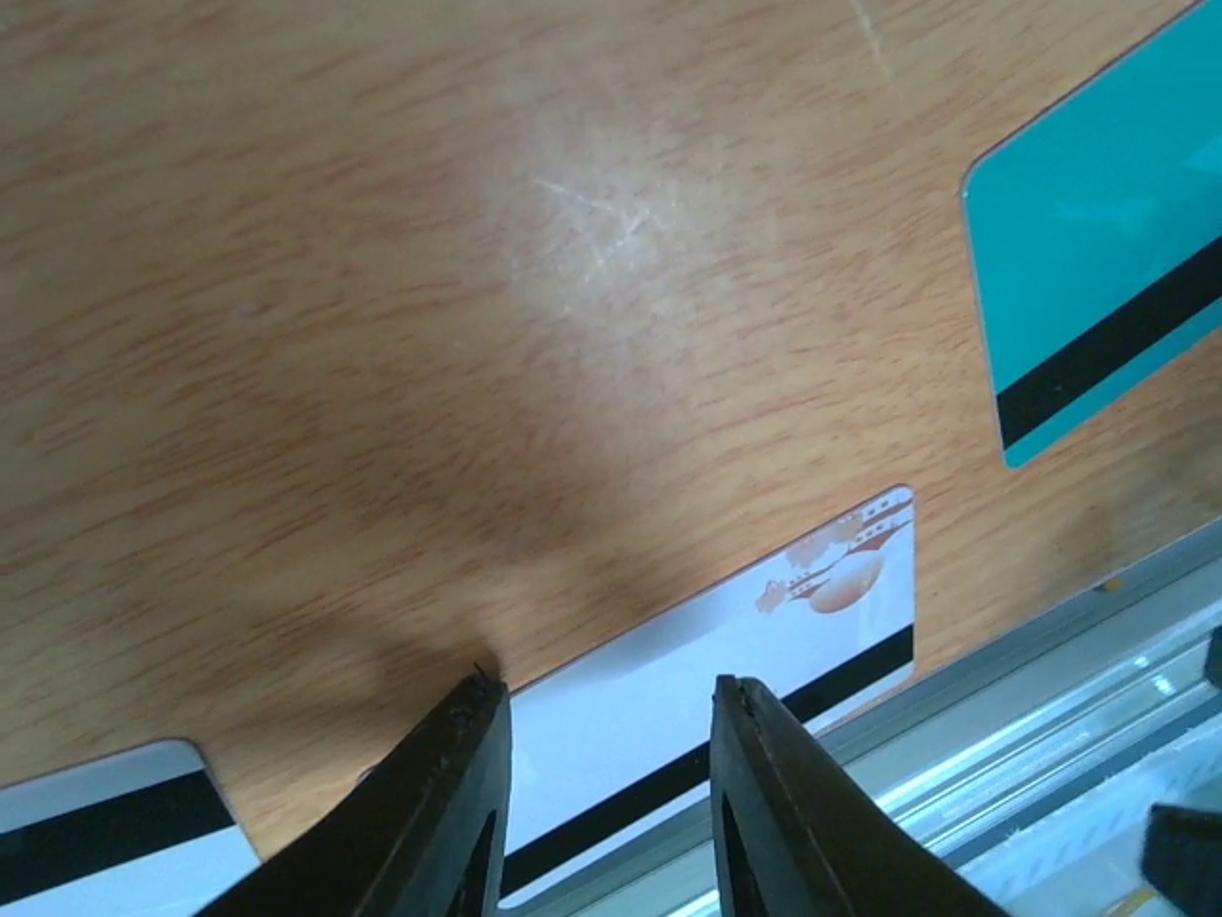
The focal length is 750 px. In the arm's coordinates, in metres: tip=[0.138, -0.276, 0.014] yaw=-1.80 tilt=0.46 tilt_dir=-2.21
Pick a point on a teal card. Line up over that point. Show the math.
Teal card: at (1093, 211)
Where the gripper would land: (587, 672)
Gap right in the picture ~ 0.064 m
Gap up in the picture ~ 0.055 m
Picture right, in the arm's axes = (cos(yaw), sin(yaw)) = (cos(-1.80), sin(-1.80)) = (-0.227, -0.974)
Picture up, in the arm's axes = (-sin(yaw), cos(yaw)) = (0.974, -0.227)
Move = gap right * picture right + gap up * picture up = 0.064 * (-0.227, -0.974) + 0.055 * (0.974, -0.227) = (0.039, -0.075) m
New position = tip + move = (0.138, -0.276) + (0.039, -0.075) = (0.177, -0.351) m
Length of the move = sqrt(0.039**2 + (-0.075)**2) = 0.085 m
Lined up before the move (within 0.02 m)? 0.085 >= 0.02, so no
